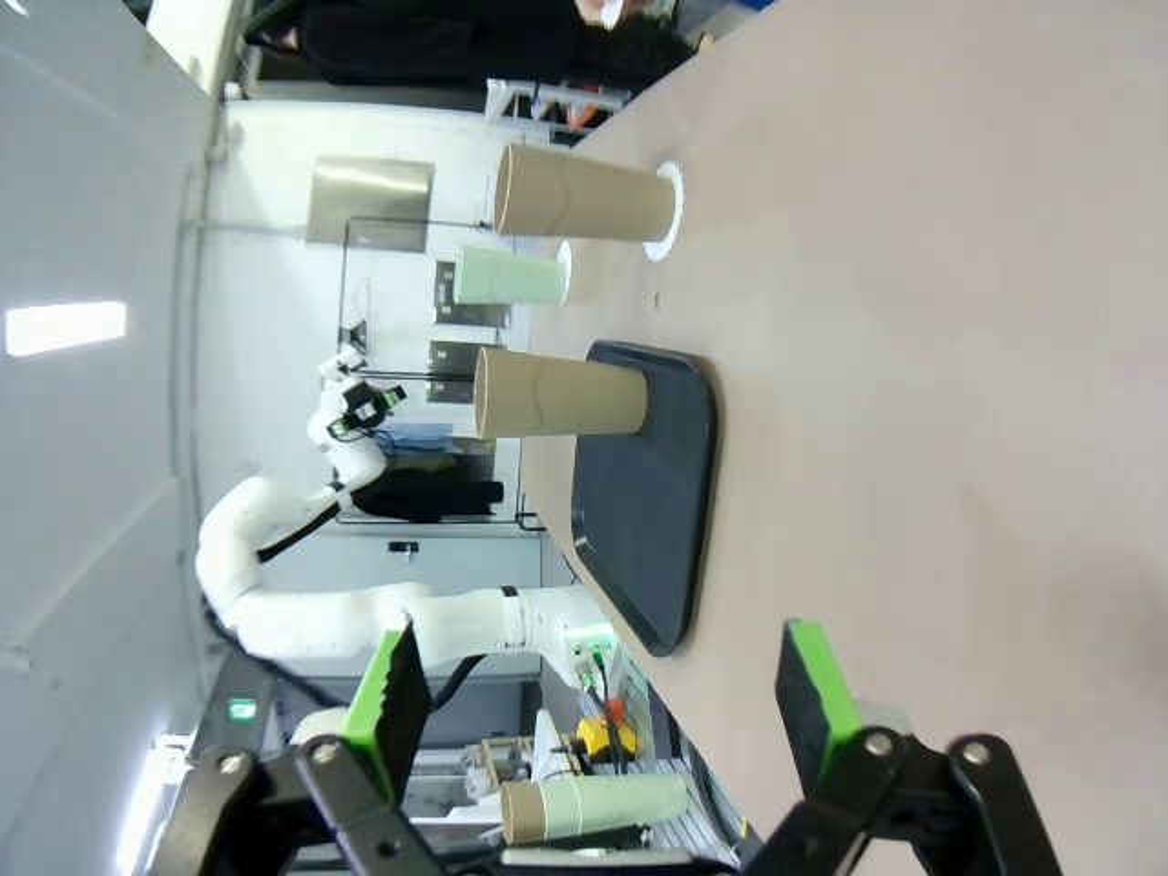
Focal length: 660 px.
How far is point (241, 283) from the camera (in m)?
3.71
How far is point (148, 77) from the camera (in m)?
2.24
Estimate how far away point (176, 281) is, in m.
3.28
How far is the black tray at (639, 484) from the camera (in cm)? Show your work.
True size ≈ 26.4 cm
Edge pixels: (627, 621), (656, 349)
Size in the image = √((656 - 627)² + (621 - 349)²) = 274 px
Distance from the camera = focal length · true size / size in the image = 660 · 26.4 / 274 = 63.6 cm
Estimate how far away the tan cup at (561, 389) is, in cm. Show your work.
True size ≈ 6.9 cm
Edge pixels: (561, 358), (561, 433)
Size in the image = 433 - 358 = 75 px
Distance from the camera = focal length · true size / size in the image = 660 · 6.9 / 75 = 60.7 cm
